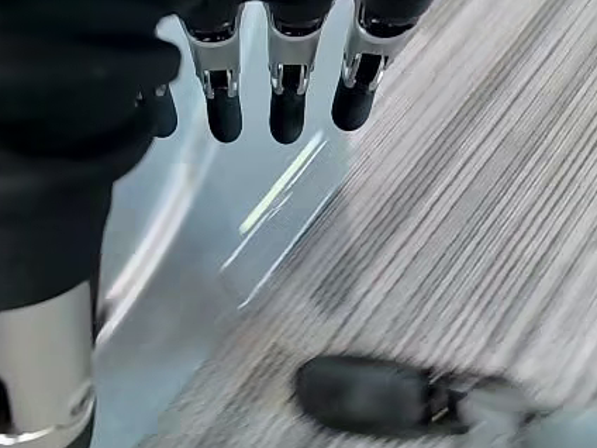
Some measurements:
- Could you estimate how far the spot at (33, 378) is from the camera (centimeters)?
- Around 7.2 centimeters.
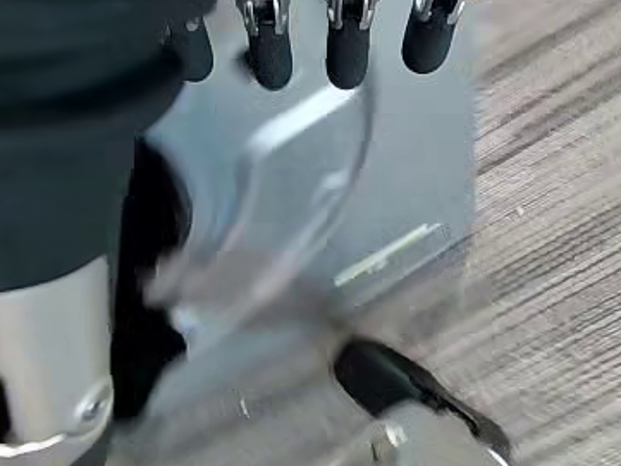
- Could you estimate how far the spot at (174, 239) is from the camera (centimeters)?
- Around 26.9 centimeters.
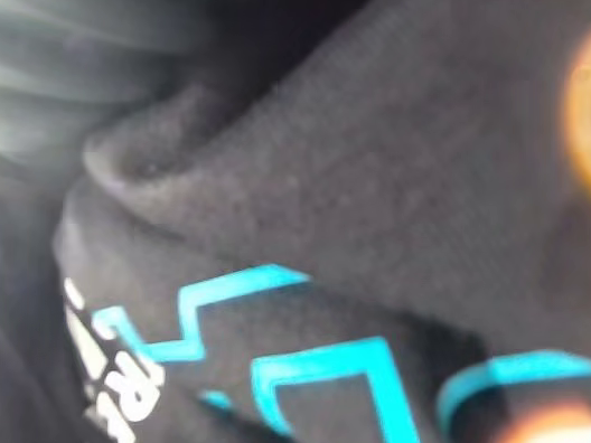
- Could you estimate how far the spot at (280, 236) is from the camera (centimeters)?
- Around 6.3 centimeters.
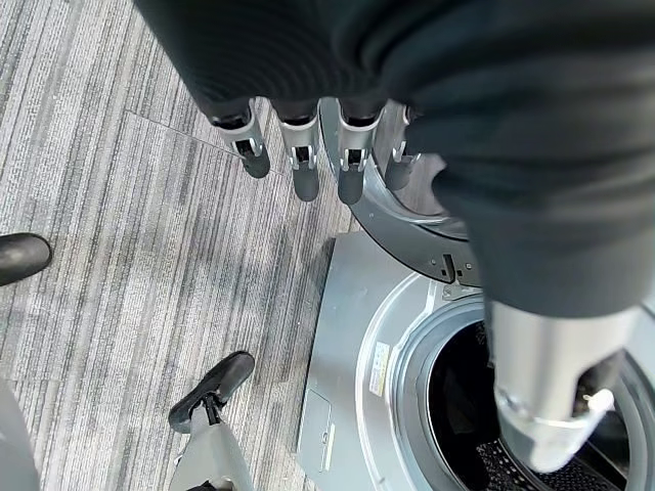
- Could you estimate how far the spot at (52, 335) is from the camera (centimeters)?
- Around 49.5 centimeters.
